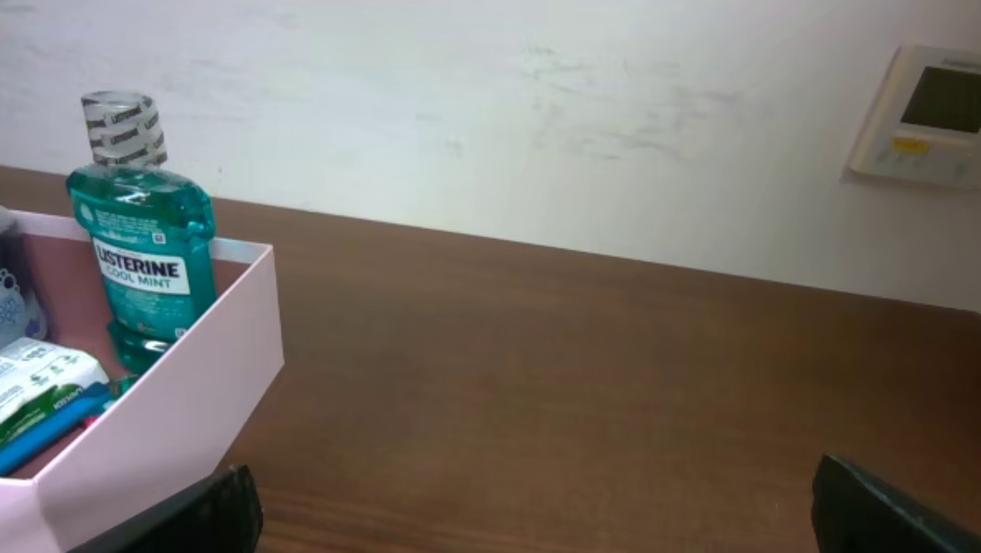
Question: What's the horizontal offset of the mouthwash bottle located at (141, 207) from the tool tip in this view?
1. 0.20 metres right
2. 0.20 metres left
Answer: 2

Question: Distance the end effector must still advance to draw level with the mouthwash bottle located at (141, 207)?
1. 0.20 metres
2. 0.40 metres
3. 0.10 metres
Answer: 1

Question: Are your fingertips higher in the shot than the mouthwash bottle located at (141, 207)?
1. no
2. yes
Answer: 1

